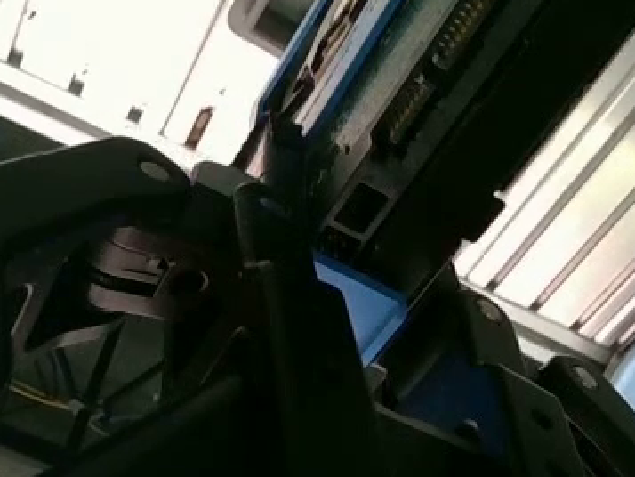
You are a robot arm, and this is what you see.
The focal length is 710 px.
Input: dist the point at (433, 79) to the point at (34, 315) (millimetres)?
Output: 71 millimetres
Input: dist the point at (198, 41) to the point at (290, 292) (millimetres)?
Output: 363 millimetres
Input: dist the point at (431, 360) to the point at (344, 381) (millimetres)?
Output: 45 millimetres
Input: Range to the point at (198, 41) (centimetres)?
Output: 42.7 centimetres
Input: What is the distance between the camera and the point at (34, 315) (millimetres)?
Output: 94 millimetres
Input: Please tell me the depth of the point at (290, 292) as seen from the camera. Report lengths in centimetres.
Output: 9.4 centimetres
